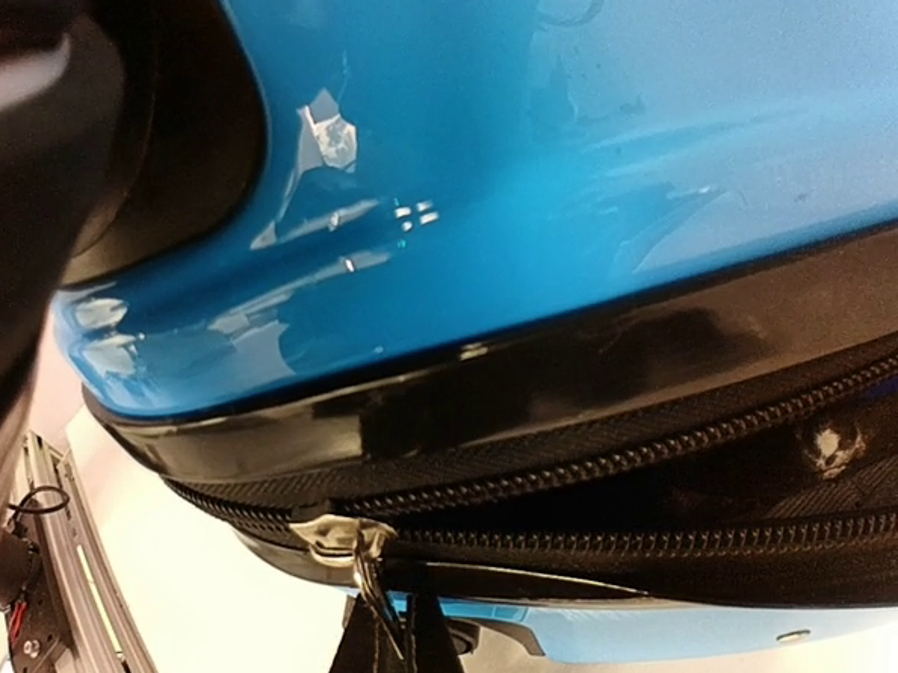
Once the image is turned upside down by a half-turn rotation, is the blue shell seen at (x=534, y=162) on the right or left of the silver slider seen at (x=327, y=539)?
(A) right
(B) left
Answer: (B)
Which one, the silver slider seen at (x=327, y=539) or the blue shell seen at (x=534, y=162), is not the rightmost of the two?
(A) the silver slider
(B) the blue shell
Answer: (A)
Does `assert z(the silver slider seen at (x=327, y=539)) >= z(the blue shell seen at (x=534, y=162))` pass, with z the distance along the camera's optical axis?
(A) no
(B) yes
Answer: (B)
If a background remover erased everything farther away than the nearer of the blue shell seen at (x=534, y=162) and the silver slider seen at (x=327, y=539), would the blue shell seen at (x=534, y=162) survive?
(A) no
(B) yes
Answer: (B)
